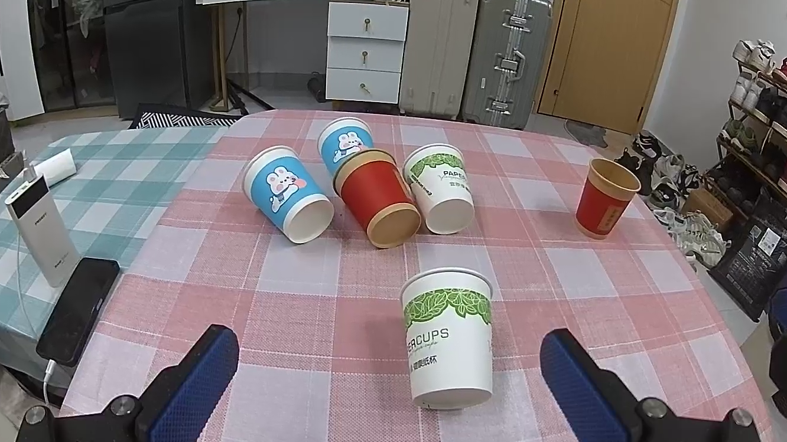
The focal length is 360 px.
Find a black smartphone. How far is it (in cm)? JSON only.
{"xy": [97, 277], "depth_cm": 38.0}
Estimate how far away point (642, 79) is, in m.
2.087
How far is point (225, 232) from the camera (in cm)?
36.8
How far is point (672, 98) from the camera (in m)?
1.984
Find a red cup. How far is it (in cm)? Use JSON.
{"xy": [610, 187], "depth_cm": 37.6}
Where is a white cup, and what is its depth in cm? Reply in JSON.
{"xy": [445, 304], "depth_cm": 23.9}
